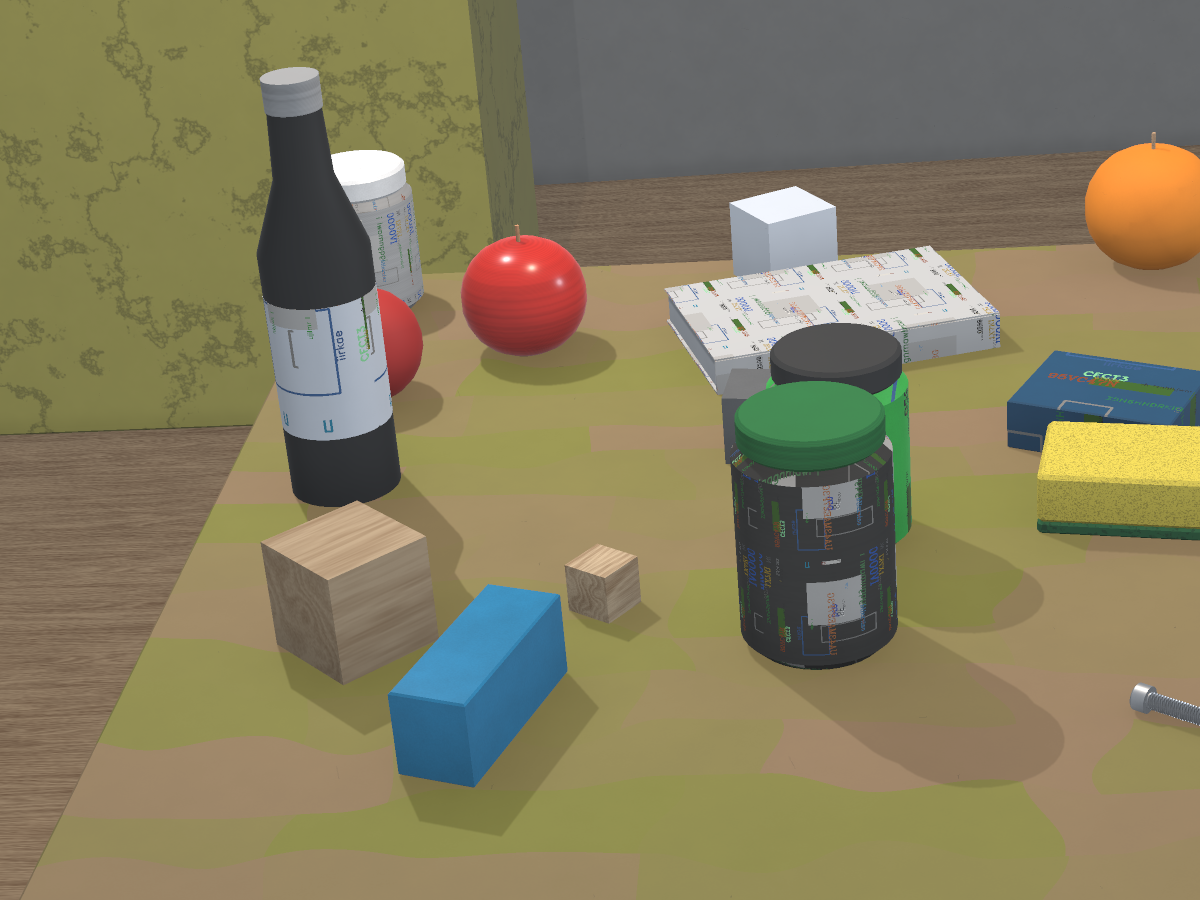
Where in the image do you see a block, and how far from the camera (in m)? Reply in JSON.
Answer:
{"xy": [782, 231], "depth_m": 1.471}

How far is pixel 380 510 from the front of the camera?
4.138 feet

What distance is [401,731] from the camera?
1.02m

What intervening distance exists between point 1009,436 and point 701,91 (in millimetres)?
3086

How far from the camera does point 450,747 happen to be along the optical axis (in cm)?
101.0

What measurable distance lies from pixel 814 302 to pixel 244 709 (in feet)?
1.59

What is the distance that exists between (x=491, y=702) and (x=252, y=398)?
8.243 ft

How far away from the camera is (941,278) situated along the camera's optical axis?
1.43 metres

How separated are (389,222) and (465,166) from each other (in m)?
1.84

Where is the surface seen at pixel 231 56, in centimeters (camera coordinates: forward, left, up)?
(325.3, 50.8, 54.3)

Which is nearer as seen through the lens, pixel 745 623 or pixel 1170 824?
pixel 1170 824

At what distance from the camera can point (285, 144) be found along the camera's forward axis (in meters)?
1.20

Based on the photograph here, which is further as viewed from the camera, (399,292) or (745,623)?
(399,292)

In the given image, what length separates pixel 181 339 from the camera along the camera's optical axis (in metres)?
3.45

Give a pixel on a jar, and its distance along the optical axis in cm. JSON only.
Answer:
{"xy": [814, 524], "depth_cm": 104.0}

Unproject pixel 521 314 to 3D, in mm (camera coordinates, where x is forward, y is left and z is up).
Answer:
(1391, 46, 80)

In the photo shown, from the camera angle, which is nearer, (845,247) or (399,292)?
(399,292)

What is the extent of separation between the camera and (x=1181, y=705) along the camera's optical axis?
1012 mm

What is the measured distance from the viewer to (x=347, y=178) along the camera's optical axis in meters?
1.47
